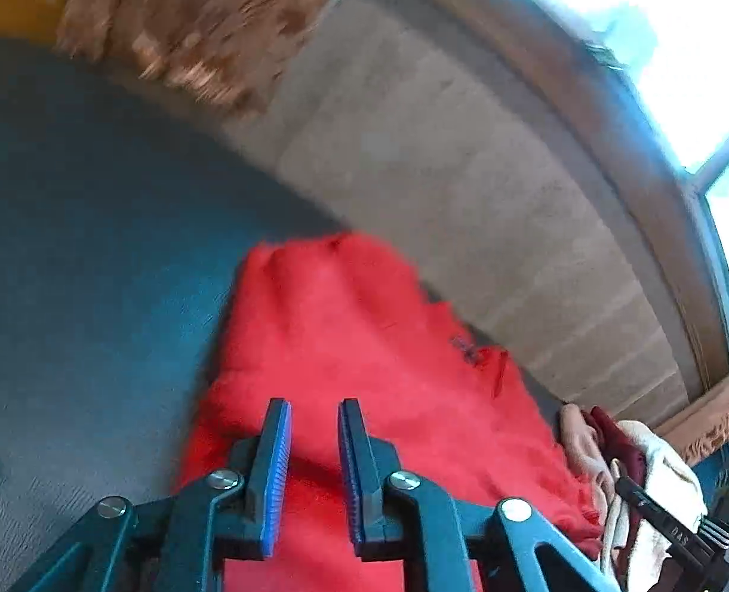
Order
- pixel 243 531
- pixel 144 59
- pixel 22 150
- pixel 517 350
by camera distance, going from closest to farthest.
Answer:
pixel 243 531 < pixel 22 150 < pixel 144 59 < pixel 517 350

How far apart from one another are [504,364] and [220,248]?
0.326 metres

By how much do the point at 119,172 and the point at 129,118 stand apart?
0.095 metres

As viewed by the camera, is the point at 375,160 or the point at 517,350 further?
the point at 517,350

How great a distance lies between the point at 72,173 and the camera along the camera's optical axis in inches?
7.80

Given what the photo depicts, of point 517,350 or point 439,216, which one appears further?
point 517,350

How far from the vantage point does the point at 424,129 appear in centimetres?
52.7

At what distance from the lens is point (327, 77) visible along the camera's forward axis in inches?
19.18

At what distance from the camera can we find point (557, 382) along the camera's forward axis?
2.663 ft

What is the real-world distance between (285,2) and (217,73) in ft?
0.398

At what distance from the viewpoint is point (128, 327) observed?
174 millimetres

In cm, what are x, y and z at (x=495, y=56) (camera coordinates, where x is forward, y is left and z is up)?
(43.8, -20.3, 35.0)

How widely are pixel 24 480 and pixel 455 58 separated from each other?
0.624 meters

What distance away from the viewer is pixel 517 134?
0.508m

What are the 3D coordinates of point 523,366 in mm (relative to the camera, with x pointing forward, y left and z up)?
(790, -370, -157)

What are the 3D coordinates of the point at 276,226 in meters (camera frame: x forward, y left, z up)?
(0.323, 0.078, 0.063)

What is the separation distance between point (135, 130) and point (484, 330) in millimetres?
699

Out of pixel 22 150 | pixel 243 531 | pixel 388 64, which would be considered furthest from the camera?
pixel 388 64

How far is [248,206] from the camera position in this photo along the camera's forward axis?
0.313 meters

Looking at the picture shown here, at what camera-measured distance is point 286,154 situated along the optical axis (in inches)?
22.52

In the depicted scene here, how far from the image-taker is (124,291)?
0.603 feet

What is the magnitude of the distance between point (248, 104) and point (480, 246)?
44.6 cm

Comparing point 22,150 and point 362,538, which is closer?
point 362,538
